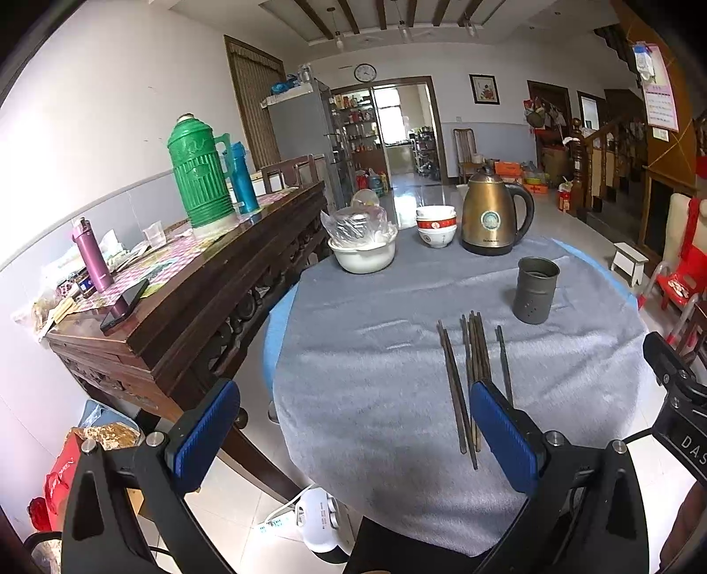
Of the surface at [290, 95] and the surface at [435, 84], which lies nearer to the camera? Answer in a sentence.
Of the surface at [290, 95] and the surface at [435, 84], the camera is closer to the surface at [290, 95].
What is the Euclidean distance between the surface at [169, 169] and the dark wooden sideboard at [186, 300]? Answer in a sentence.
A straight line from the surface at [169, 169] to the dark wooden sideboard at [186, 300] would be 1.51 m long.
